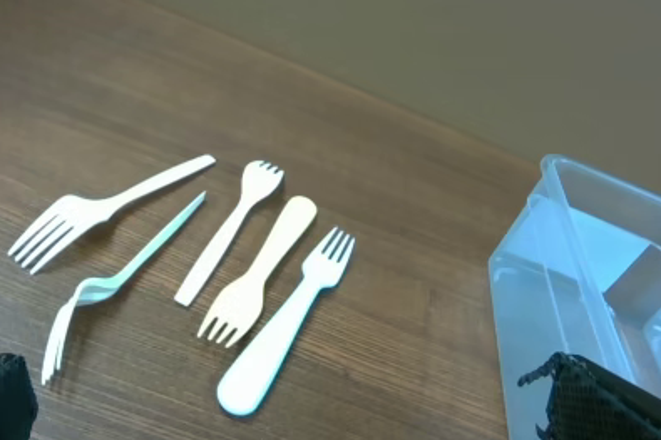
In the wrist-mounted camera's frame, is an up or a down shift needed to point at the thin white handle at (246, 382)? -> The answer is down.
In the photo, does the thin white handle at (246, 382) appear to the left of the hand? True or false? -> true
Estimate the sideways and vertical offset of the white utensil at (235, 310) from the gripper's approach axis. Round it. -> It's 3 cm left and 13 cm down in the gripper's frame.
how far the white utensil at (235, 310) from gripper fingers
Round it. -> 22 cm.
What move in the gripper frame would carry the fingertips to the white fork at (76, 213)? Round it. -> In the end effector's own frame, reaching the white fork at (76, 213) takes a move of 13 cm left, 8 cm down and 20 cm forward.
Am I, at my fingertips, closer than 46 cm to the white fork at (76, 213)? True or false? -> true
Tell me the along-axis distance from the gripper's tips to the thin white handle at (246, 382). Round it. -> 13 cm forward.
